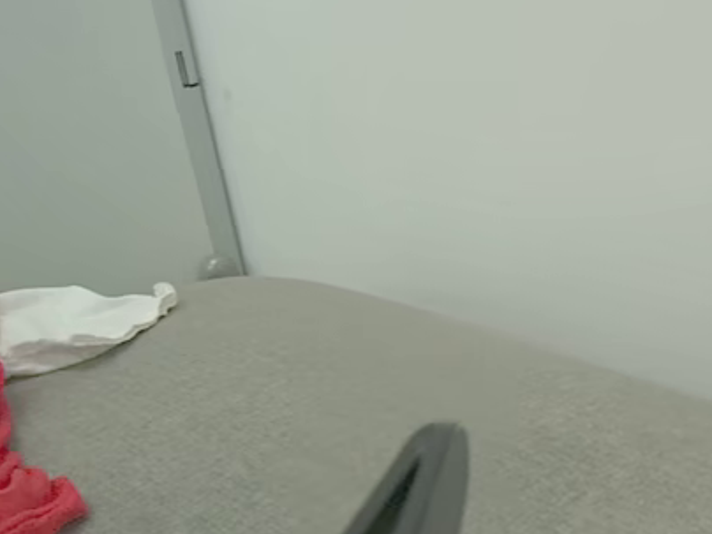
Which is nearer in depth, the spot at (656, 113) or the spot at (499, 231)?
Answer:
The spot at (656, 113).
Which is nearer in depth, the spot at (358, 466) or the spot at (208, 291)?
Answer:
The spot at (358, 466).
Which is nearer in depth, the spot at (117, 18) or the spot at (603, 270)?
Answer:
The spot at (603, 270).
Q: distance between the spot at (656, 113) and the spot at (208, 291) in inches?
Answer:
13.9 in.
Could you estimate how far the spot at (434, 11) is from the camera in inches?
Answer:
29.3 in.
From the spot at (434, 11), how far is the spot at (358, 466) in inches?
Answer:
17.7 in.
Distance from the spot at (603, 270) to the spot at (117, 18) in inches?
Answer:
22.4 in.
